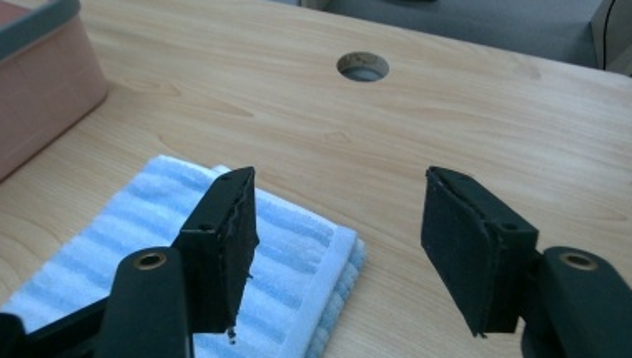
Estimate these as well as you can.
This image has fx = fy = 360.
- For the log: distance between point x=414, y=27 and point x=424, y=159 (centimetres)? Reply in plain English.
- Roughly 140.5 cm.
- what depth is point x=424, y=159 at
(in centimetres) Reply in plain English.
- That's 26.8 cm.
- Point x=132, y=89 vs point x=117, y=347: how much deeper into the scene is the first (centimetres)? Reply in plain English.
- I'd say 26.7 cm.
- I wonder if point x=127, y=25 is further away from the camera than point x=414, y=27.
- No.
